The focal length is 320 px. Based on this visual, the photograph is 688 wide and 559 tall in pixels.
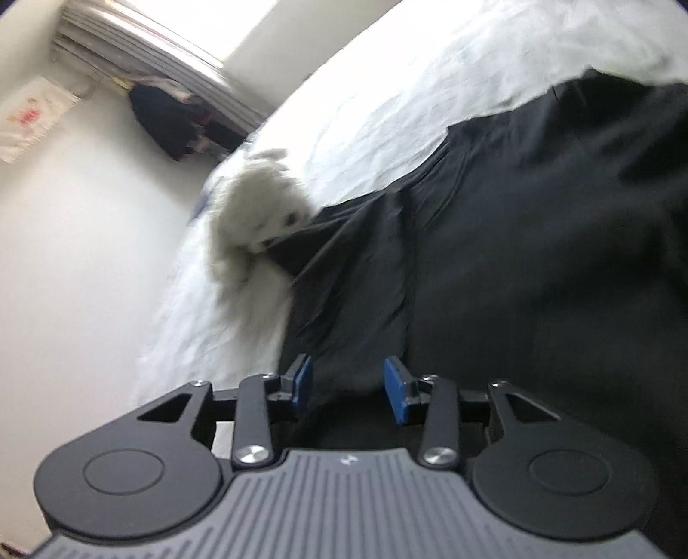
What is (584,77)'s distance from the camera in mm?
149

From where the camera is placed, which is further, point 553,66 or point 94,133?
point 94,133

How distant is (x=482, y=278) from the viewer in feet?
0.593

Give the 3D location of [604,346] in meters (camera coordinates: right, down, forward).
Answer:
(0.118, 0.027, 0.110)

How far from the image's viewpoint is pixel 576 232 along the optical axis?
13.9 cm

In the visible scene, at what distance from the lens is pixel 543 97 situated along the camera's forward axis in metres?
0.188

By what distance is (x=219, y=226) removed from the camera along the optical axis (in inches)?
16.02

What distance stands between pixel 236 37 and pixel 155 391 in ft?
7.820

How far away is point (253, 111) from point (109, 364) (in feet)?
6.399

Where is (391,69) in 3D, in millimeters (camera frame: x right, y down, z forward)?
(81, -393, 479)

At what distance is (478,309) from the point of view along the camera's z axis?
174mm

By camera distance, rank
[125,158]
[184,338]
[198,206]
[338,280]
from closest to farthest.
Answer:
[338,280], [184,338], [198,206], [125,158]

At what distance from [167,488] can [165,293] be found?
126.8 centimetres

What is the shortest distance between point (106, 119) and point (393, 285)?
2.698m

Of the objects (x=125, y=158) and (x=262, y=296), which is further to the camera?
(x=125, y=158)

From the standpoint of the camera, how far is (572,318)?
0.422 feet

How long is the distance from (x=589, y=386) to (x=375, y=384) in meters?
0.133

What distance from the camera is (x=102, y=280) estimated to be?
1.454 metres

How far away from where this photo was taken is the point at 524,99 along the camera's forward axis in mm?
215

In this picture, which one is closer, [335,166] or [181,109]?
[335,166]

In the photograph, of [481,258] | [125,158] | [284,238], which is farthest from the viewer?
[125,158]

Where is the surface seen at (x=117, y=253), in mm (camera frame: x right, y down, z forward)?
(-1401, -204, 1584)

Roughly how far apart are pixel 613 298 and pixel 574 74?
0.212m
